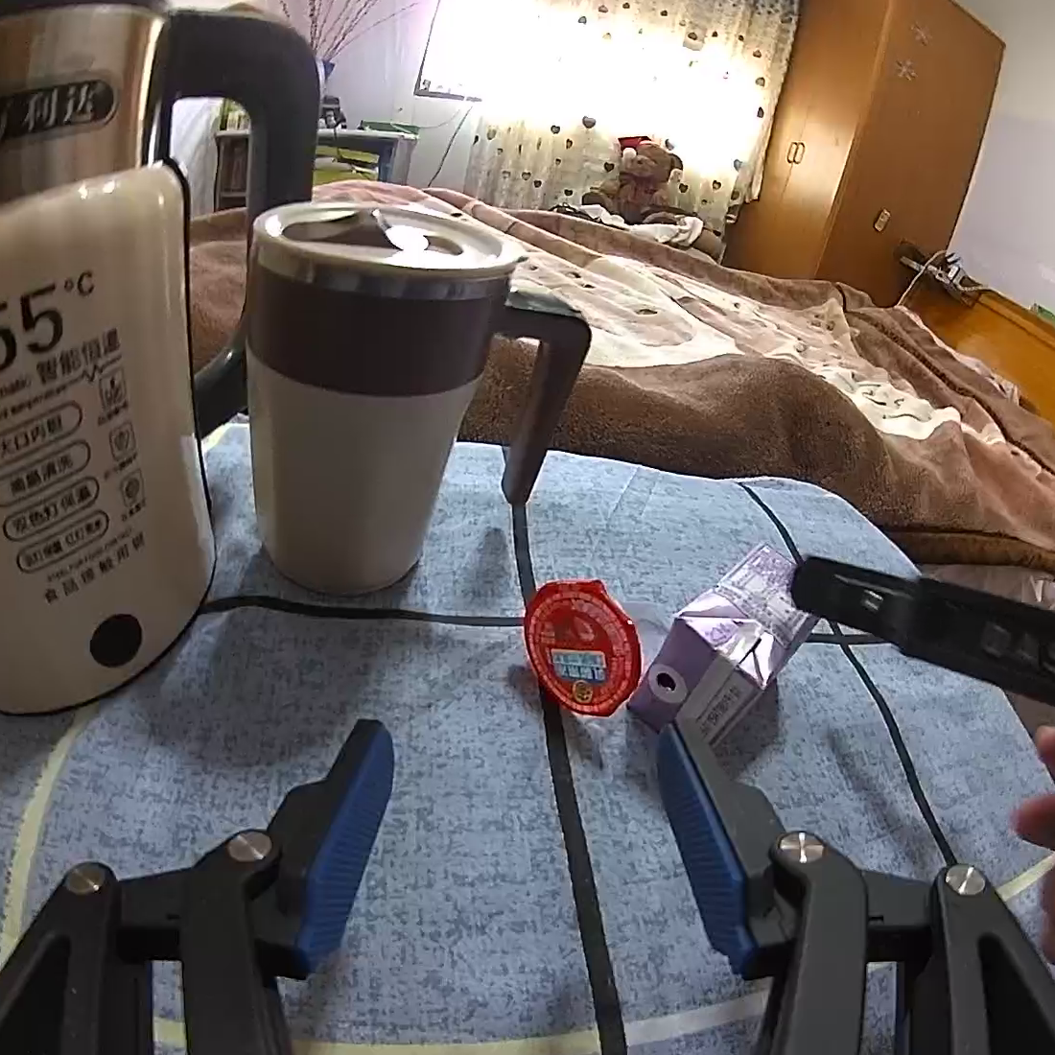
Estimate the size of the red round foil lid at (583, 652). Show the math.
True span: about 4.7 cm
Edge pixels: (572, 579), (593, 717)
Span in pixels = sqrt((593 - 572)^2 + (717 - 579)^2) = 140 px
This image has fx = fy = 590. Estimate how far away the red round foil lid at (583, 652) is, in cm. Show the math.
Depth = focal length * true span / span in pixels = 590 * 4.7 / 140 = 19.8 cm
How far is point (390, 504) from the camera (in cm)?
19.6
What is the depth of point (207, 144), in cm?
145.2
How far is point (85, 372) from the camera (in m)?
0.112
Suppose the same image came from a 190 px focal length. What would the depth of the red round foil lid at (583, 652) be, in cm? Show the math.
Depth = focal length * true span / span in pixels = 190 * 4.7 / 140 = 6.4 cm
